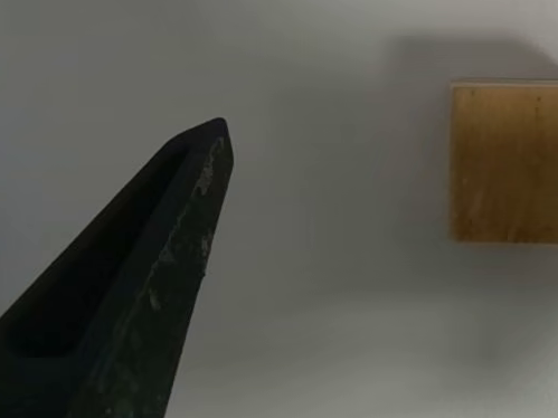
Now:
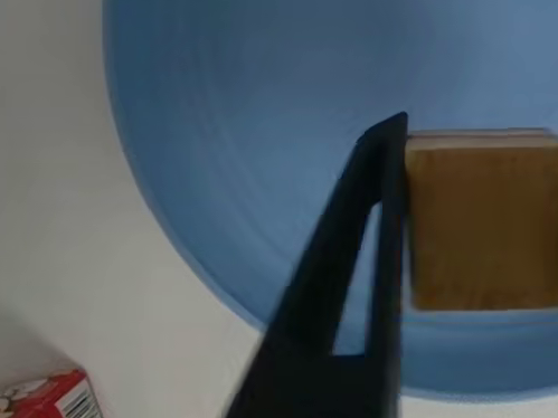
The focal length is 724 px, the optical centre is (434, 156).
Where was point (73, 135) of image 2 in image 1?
out of view
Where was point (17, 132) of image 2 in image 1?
out of view
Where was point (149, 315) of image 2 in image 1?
out of view
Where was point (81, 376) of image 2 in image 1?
out of view
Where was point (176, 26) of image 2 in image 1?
out of view
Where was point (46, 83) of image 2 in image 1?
out of view
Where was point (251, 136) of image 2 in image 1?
out of view
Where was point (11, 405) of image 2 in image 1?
out of view
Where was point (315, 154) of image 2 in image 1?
out of view
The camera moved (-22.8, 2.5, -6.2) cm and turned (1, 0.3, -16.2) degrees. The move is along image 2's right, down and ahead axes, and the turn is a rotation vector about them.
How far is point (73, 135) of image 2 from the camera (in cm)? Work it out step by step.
Same point in image 1: out of view, so can't triangulate
Estimated depth ≈ 23.2 cm
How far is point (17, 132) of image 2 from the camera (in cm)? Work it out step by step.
Same point in image 1: out of view, so can't triangulate
Estimated depth ≈ 23.3 cm
